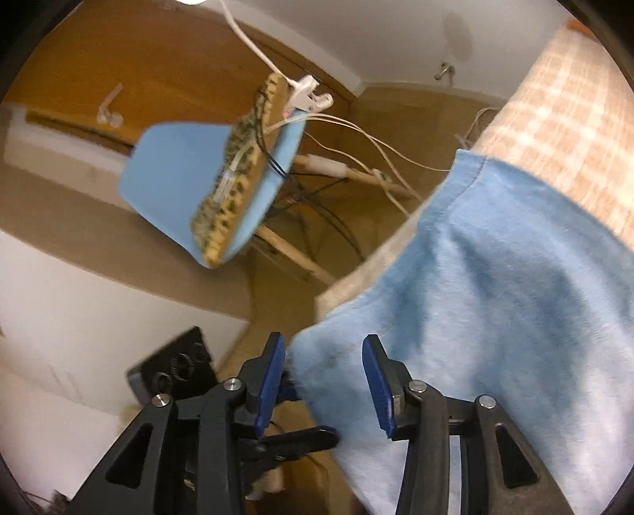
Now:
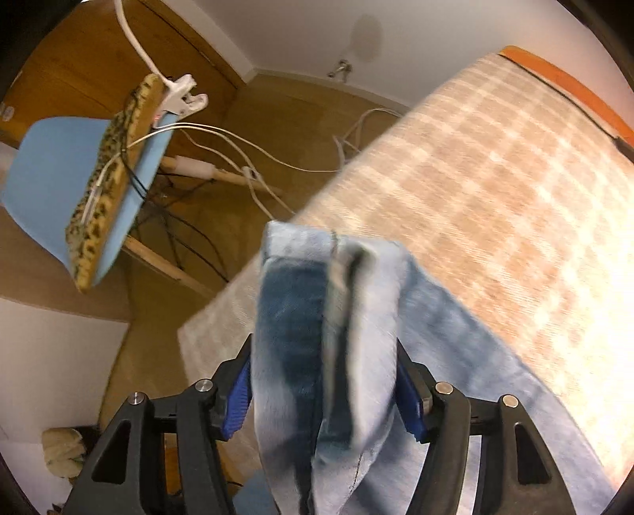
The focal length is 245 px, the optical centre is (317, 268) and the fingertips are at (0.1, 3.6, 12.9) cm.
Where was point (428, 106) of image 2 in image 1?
[533, 76]
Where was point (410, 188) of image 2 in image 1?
[542, 139]
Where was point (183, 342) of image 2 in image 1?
[323, 309]
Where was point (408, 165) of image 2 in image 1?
[535, 122]
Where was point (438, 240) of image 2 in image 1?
[576, 178]
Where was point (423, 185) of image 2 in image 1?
[552, 135]
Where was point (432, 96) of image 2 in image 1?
[534, 67]
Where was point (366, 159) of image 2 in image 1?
[498, 122]
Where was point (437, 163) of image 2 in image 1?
[557, 118]
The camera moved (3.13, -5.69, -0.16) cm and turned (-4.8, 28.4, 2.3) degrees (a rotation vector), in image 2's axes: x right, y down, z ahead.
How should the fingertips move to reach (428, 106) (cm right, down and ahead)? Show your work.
Match in image 1: (533, 76)
Lens distortion: too large to triangulate
Estimated depth ≈ 18.1 cm
Right of the camera ≈ 10.7 cm
Down from the camera ≈ -15.7 cm
From the fingertips = (right, down, depth) − fingertips = (10.7, -15.7, 18.1) − (0.1, 3.6, 12.9) = (10.6, -19.3, 5.2) cm
Between the fingers? no
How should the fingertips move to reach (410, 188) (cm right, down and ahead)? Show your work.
Match in image 1: (542, 139)
Lens distortion: too large to triangulate
Estimated depth ≈ 16.7 cm
Right of the camera ≈ 6.9 cm
Down from the camera ≈ -6.0 cm
From the fingertips = (right, down, depth) − fingertips = (6.9, -6.0, 16.7) − (0.1, 3.6, 12.9) = (6.8, -9.6, 3.8) cm
Between the fingers? no
